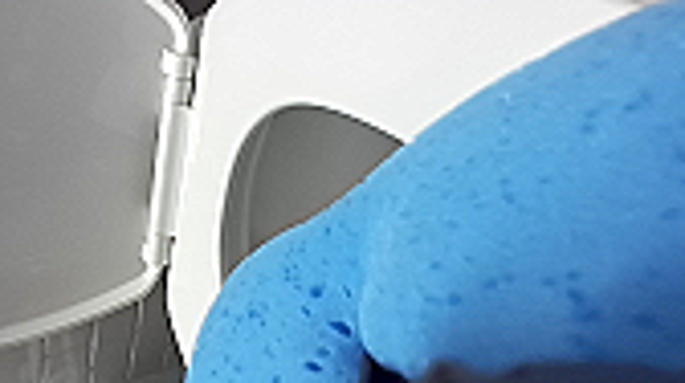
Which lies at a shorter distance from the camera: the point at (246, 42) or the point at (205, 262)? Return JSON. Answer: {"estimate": "point at (246, 42)"}
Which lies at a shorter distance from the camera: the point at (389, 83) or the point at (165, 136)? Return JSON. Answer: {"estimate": "point at (389, 83)"}
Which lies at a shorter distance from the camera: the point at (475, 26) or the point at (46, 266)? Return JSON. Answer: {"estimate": "point at (475, 26)"}
